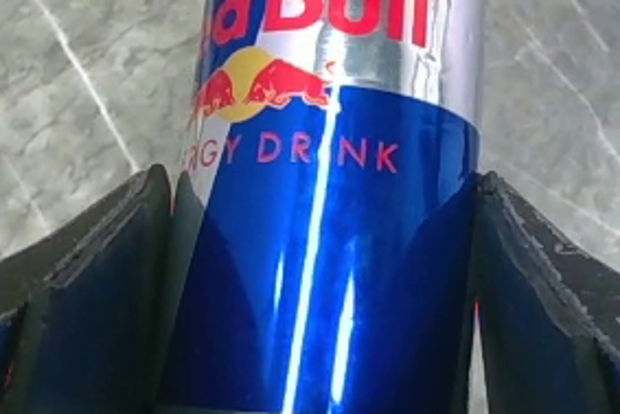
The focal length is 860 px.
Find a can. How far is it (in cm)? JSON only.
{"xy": [310, 406], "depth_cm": 11.4}
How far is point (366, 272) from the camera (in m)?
0.121
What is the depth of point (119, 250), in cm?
11.1
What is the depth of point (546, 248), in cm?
10.7
